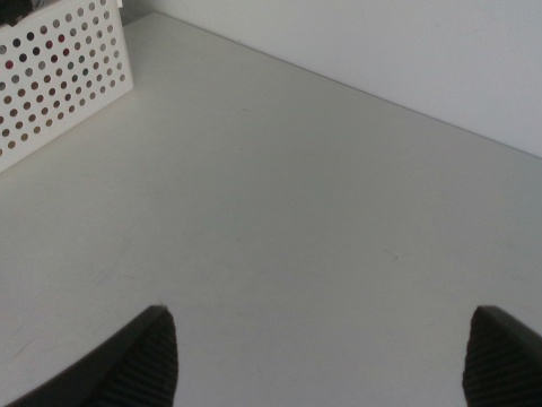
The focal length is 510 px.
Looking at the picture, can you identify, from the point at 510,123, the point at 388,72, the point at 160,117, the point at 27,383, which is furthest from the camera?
the point at 160,117

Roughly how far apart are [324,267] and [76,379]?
39.4cm

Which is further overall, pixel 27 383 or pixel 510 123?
pixel 510 123

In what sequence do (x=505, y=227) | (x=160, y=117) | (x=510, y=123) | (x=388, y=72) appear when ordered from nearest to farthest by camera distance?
(x=505, y=227), (x=510, y=123), (x=388, y=72), (x=160, y=117)

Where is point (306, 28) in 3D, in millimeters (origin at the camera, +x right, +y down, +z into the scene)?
(44, -217, 637)

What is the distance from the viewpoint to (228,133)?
618mm

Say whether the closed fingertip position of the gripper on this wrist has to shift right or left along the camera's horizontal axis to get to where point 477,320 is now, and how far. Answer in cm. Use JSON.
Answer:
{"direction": "right", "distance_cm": 3.2}

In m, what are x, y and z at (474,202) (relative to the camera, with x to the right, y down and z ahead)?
(0.208, -0.001, 0.512)

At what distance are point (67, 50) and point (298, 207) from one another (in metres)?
0.299

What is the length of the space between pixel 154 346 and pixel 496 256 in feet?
1.407

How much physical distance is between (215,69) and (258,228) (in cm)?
31.1

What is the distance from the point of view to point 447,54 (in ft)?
1.757

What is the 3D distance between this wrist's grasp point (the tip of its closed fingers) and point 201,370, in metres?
0.312

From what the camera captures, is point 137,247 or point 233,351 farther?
point 137,247

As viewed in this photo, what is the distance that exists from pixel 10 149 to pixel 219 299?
28.6 centimetres

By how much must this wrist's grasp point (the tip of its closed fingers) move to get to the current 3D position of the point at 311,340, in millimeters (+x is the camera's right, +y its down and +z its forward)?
(20, 81, 299)

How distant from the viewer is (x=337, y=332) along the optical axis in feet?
1.379

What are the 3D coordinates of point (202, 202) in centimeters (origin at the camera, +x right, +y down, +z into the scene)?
(-7.1, -0.1, 53.9)

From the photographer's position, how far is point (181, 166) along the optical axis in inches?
22.89

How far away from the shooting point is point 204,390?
0.394 metres

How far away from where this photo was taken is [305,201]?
0.530 m

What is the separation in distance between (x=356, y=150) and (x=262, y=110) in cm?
14.1

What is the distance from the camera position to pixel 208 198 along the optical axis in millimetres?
542

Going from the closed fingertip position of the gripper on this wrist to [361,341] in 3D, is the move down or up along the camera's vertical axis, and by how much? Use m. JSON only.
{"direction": "down", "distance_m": 0.081}

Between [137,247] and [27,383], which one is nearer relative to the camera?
[27,383]

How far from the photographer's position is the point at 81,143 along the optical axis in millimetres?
620

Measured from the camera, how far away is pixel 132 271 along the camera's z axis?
1.573ft
